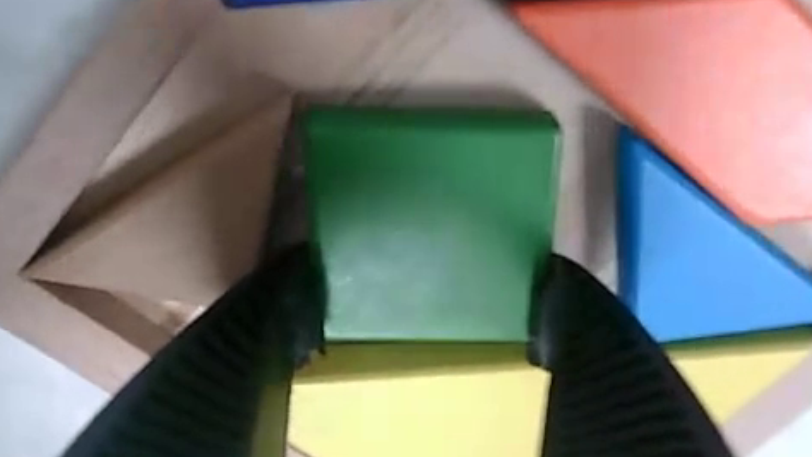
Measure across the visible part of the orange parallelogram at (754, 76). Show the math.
Actual span ≈ 2.9 cm
Endpoints: (676, 162), (808, 18)
Span in the image = √((808 − 676)² + (162 − 18)²) = 195 px
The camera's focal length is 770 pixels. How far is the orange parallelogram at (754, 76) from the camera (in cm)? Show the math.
Distance from the camera = focal length × actual span / span in the image = 770 × 2.9 / 195 = 11.5 cm
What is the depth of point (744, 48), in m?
0.119
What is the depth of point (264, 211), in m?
0.134
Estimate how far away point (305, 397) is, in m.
0.150
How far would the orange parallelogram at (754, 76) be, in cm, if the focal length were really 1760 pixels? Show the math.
Distance from the camera = focal length × actual span / span in the image = 1760 × 2.9 / 195 = 26.2 cm
